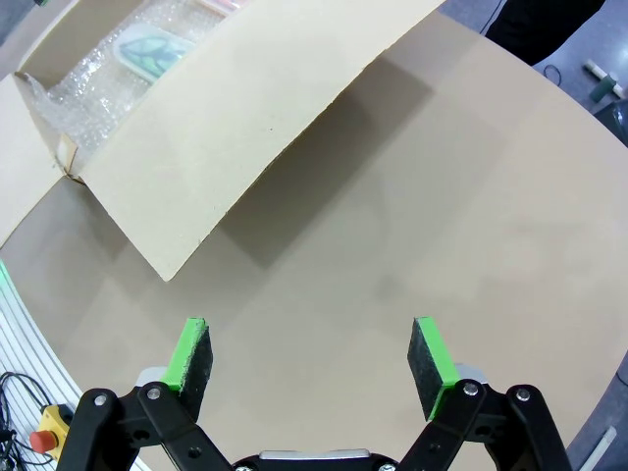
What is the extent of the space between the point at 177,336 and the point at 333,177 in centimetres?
20.8

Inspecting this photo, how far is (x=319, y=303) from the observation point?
0.299 metres

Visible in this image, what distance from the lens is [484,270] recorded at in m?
0.284

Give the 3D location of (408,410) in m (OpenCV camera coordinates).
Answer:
(0.080, 0.144, 0.273)

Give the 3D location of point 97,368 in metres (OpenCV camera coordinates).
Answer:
(-0.235, 0.137, 0.318)

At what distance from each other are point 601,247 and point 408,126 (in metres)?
0.230

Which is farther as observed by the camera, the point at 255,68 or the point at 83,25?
the point at 83,25

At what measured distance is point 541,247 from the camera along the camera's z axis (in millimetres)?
279

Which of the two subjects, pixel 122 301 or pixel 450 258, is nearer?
pixel 450 258

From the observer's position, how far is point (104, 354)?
12.58 inches

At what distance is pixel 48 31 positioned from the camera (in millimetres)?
297

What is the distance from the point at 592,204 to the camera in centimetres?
27.7

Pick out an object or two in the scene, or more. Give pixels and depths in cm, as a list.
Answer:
- green case (150, 49): 36.6 cm

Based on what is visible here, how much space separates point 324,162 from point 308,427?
0.780 feet

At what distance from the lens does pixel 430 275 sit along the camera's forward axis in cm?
29.0

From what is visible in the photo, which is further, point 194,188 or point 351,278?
point 351,278

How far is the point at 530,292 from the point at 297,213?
223mm

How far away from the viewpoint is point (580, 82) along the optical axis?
1.050 metres
